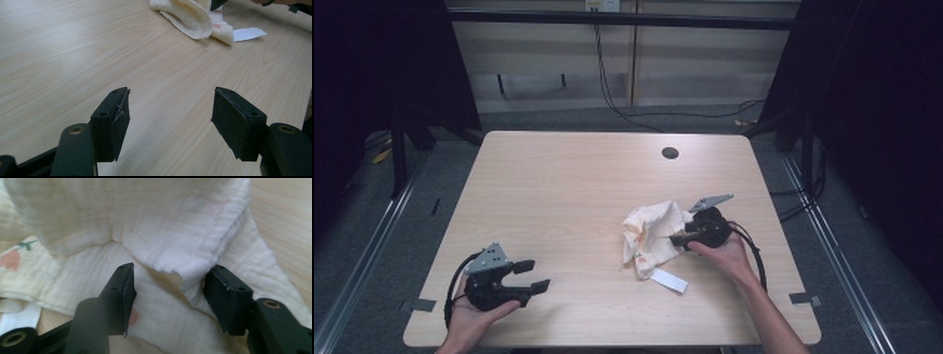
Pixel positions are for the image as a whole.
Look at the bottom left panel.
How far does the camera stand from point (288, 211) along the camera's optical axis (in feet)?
0.42

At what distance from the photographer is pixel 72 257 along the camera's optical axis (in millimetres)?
103

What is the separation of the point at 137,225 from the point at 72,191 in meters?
0.04

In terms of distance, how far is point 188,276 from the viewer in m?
0.08

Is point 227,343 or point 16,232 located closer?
point 227,343

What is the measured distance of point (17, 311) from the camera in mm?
114

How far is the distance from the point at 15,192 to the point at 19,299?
0.07 metres

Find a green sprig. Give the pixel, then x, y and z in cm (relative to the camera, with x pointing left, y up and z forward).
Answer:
[28, 246], at (8.1, 1.3, 10.1)

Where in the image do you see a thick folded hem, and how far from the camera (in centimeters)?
(173, 262), 8.8 centimeters

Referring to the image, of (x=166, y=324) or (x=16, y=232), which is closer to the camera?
(x=166, y=324)

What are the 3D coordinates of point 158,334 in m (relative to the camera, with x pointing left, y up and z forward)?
(-0.002, -0.043, 0.100)

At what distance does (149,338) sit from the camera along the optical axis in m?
0.10

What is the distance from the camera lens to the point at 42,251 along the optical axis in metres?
0.10

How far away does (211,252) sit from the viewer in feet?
0.29

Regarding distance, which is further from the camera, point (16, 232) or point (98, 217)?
point (16, 232)

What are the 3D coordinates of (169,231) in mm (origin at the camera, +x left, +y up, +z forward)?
(-9, 21, 99)

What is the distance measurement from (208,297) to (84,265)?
0.08 meters

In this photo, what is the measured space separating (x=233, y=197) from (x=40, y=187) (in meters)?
0.10

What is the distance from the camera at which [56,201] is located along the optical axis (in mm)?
82
